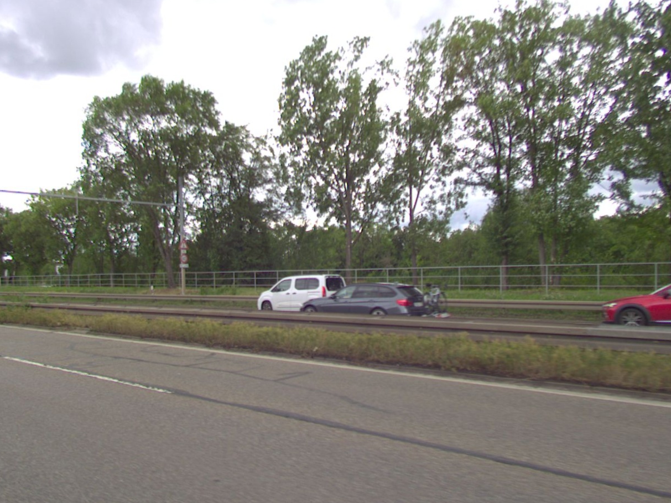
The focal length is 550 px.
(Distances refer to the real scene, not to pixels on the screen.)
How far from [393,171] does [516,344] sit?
3173cm

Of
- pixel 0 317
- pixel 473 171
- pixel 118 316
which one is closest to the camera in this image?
pixel 118 316

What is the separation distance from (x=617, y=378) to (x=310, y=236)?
38.8m

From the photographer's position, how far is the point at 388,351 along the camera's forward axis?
9.81m

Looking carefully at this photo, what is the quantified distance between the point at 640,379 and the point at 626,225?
2282 centimetres

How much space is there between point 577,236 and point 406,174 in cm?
1405

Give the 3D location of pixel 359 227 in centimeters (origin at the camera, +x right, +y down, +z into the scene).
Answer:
(157, -154, 3700)

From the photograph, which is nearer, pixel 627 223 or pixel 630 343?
pixel 630 343

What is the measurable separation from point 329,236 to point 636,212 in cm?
2284

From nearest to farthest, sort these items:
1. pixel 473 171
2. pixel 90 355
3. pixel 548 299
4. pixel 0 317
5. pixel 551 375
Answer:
1. pixel 551 375
2. pixel 90 355
3. pixel 0 317
4. pixel 548 299
5. pixel 473 171

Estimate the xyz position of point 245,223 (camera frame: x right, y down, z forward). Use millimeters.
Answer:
(-7045, -2144, 42865)

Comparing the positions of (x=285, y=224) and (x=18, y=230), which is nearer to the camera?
(x=285, y=224)

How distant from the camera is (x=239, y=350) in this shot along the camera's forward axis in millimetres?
11569

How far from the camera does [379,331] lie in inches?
390

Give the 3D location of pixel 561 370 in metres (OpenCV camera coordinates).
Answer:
(3.21, 1.66, 8.03)

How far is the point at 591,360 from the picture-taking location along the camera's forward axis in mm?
7816

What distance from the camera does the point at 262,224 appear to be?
42.5 meters

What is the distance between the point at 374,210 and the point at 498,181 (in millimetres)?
9989

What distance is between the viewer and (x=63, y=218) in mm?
58919

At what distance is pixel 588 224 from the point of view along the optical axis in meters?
27.0

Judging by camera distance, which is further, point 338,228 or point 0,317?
point 338,228

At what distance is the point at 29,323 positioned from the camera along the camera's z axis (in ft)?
61.9

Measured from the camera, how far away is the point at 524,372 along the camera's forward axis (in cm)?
821
